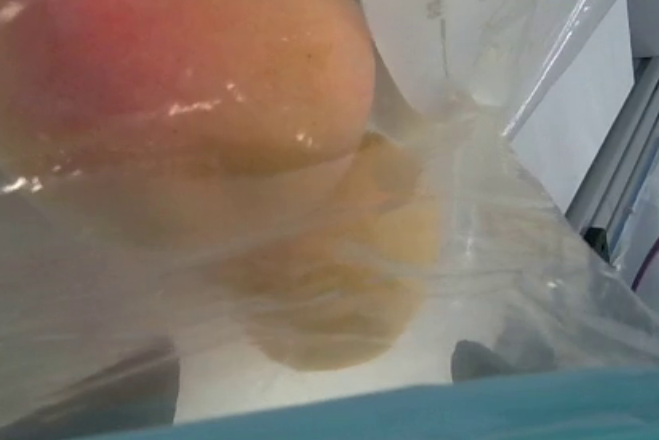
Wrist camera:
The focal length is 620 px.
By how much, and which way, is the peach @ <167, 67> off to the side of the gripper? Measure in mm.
Compared with the fingertips, the peach @ <167, 67> sits off to the side by 26 millimeters left.
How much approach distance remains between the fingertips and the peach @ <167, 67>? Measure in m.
Looking down the gripper's axis, the fingertips are behind the peach @ <167, 67> by 0.015 meters.
